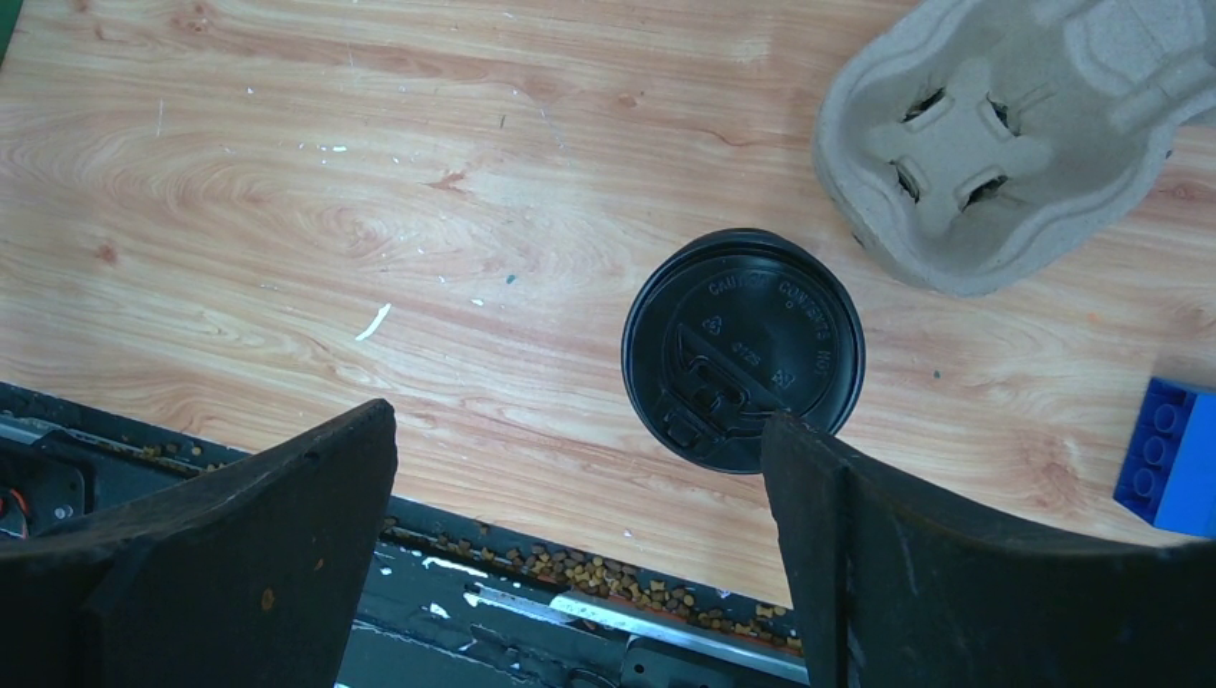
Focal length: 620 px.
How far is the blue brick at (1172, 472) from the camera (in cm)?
28.0
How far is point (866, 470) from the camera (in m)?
0.098
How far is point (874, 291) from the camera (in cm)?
31.5
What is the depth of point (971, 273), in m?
0.233
